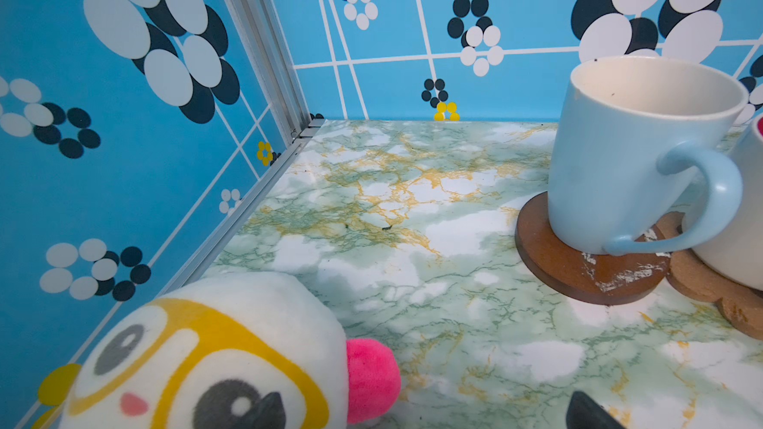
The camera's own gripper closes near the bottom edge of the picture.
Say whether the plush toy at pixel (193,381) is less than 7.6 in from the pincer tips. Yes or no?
Yes.

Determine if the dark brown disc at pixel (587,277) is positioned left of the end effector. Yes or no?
No.

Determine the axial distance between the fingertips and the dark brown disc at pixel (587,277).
~11 cm.

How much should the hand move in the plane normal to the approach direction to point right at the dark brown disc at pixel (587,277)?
Right 12 cm, down 3 cm.

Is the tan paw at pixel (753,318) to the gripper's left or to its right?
Right.

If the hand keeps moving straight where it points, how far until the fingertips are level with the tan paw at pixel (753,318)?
~9 cm.

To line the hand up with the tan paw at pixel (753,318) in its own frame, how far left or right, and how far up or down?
Right 22 cm, down 4 cm.

